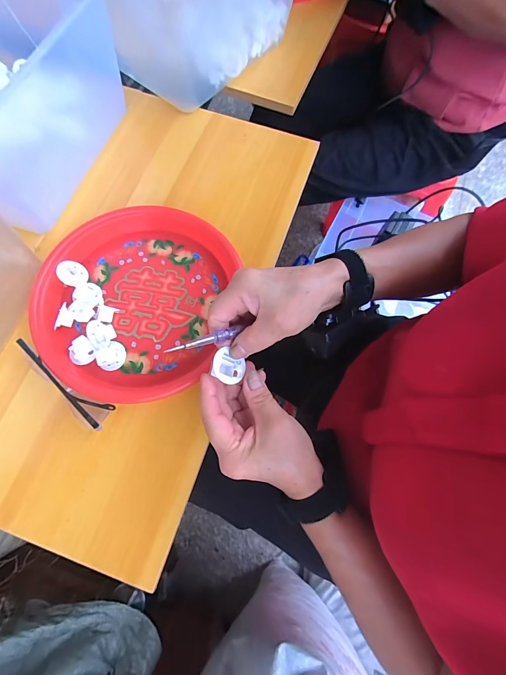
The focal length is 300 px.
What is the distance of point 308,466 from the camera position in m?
0.251

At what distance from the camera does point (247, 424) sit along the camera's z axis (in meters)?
0.274

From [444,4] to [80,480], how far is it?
86.5 centimetres

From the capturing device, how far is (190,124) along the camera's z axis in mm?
481

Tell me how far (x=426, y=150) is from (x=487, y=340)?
650 millimetres

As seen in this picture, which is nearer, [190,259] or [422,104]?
[190,259]

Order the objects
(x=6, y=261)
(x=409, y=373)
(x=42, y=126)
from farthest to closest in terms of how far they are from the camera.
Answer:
(x=42, y=126) > (x=6, y=261) > (x=409, y=373)

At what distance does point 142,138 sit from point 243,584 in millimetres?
914

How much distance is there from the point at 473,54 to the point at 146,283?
2.312 ft

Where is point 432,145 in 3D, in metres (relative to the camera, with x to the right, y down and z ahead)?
(0.383, -0.408, 0.650)

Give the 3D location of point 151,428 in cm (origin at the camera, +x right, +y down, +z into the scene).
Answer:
(-11.2, 10.0, 33.6)

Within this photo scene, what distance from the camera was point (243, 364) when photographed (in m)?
0.276

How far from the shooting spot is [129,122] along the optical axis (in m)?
0.454

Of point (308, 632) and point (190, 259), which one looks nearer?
point (190, 259)

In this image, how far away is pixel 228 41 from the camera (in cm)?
47.1

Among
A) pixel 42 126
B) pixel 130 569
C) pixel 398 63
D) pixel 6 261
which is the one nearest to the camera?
pixel 130 569

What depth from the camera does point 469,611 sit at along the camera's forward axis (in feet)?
0.504

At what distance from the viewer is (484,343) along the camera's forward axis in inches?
7.71

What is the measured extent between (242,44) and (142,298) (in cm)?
44.6

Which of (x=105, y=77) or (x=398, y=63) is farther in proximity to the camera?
(x=398, y=63)

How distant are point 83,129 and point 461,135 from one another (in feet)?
2.378

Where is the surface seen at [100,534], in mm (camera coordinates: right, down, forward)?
(-149, 192, 297)

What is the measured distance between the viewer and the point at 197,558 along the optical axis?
2.320 feet
